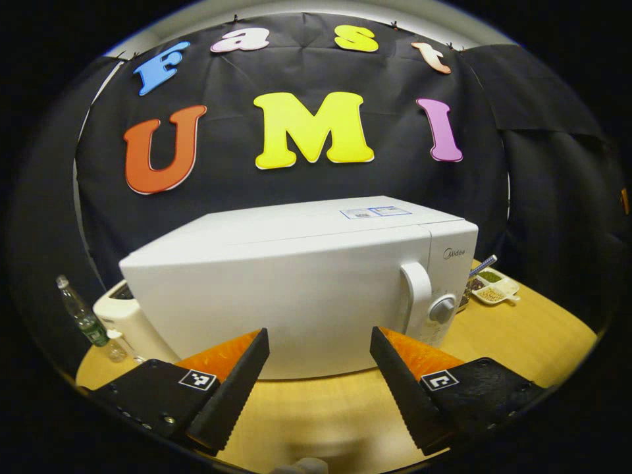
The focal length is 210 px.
Q: Which is nearer to the camera, would you say: the round knob located at 442,310 or the handle located at 418,299? Use a full sentence.
A: Between the round knob located at 442,310 and the handle located at 418,299, the one that comes first in depth is the handle.
Q: Which is nearer to the camera, would you say: the white microwave located at 301,289 or the surface at 455,320? Use a full sentence.
A: Between the white microwave located at 301,289 and the surface at 455,320, the one that comes first in depth is the white microwave located at 301,289.
Q: Which is nearer to the camera, would you say: the surface at 242,102 or the surface at 335,233? Use a full sentence.
A: Between the surface at 242,102 and the surface at 335,233, the one that comes first in depth is the surface at 335,233.
Q: Which is nearer to the camera, would you say: the surface at 175,291 or the surface at 392,142? Use a full sentence.
A: Between the surface at 175,291 and the surface at 392,142, the one that comes first in depth is the surface at 175,291.
Q: Estimate how far from the lens the surface at 242,293 is. Tell me briefly.
A: The surface at 242,293 sits 176 millimetres from the camera.
